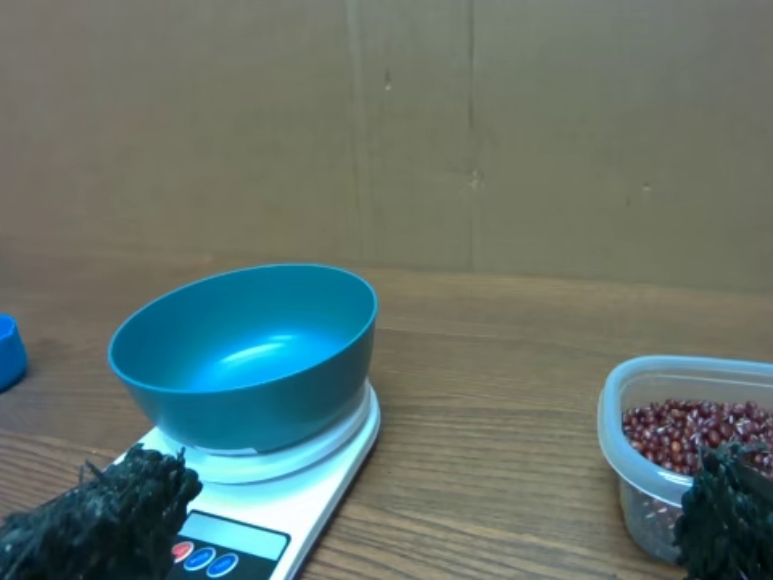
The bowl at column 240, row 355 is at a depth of forty-one centimetres.
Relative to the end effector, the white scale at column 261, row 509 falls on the left.
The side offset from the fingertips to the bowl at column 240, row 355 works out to sixteen centimetres left.
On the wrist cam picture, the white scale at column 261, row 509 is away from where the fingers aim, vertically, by seventeen centimetres down.
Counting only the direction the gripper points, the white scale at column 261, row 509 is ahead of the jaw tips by fifteen centimetres.
